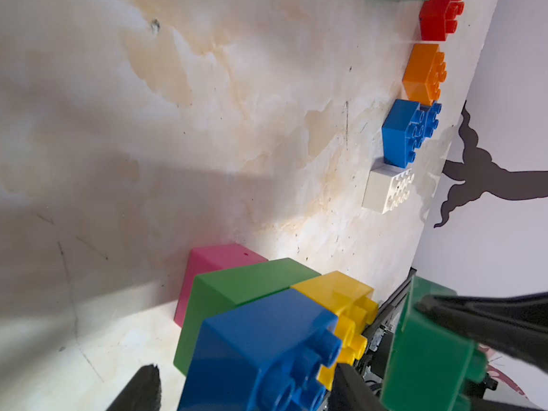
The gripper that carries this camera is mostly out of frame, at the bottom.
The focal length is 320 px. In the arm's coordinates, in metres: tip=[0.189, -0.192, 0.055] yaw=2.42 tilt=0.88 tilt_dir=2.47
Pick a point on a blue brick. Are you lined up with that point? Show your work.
Blue brick: at (265, 345)
Where the gripper would land, going straight down: (241, 385)
Gap right in the image: about -0.001 m
Gap up in the image: about 0.021 m
Image right, in the arm's axes = (cos(yaw), sin(yaw)) = (cos(2.42), sin(2.42)) = (-0.751, 0.661)
Image up, in the arm's axes = (-sin(yaw), cos(yaw)) = (-0.661, -0.751)
Move = gap right * image right + gap up * image up = -0.001 * (-0.751, 0.661) + 0.021 * (-0.661, -0.751) = (-0.013, -0.016) m
Goal = tip + move = (0.189, -0.192) + (-0.013, -0.016) = (0.176, -0.208) m
Length of the move = sqrt((-0.013)^2 + (-0.016)^2) = 0.021 m
Lined up (within 0.02 m)? 0.021 >= 0.02, so no
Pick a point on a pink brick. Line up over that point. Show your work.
Pink brick: at (211, 258)
Where the gripper would land, going straight down: (241, 385)
Gap right in the image: about 0.023 m, ignoring height (the point only appears left of the landing spot because of the viewpoint)
Gap up in the image: about 0.016 m
Image right, in the arm's axes = (cos(yaw), sin(yaw)) = (cos(2.42), sin(2.42)) = (-0.751, 0.661)
Image up, in the arm's axes = (-sin(yaw), cos(yaw)) = (-0.661, -0.751)
Move = gap right * image right + gap up * image up = 0.023 * (-0.751, 0.661) + 0.016 * (-0.661, -0.751) = (-0.028, 0.003) m
Goal = tip + move = (0.189, -0.192) + (-0.028, 0.003) = (0.161, -0.189) m
Length of the move = sqrt((-0.028)^2 + 0.003^2) = 0.028 m
Lined up already (within 0.02 m)? 0.028 >= 0.02, so no
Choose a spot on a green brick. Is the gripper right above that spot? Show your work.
Green brick: at (434, 357)
Where the gripper would land, going straight down: (241, 385)
Gap right in the image: about 0.045 m
Gap up in the image: about 0.001 m
Image right, in the arm's axes = (cos(yaw), sin(yaw)) = (cos(2.42), sin(2.42)) = (-0.751, 0.661)
Image up, in the arm's axes = (-sin(yaw), cos(yaw)) = (-0.661, -0.751)
Move = gap right * image right + gap up * image up = 0.045 * (-0.751, 0.661) + 0.001 * (-0.661, -0.751) = (-0.034, 0.029) m
Goal = tip + move = (0.189, -0.192) + (-0.034, 0.029) = (0.155, -0.163) m
Length of the move = sqrt((-0.034)^2 + 0.029^2) = 0.045 m
Lined up (within 0.02 m)? 0.045 >= 0.02, so no
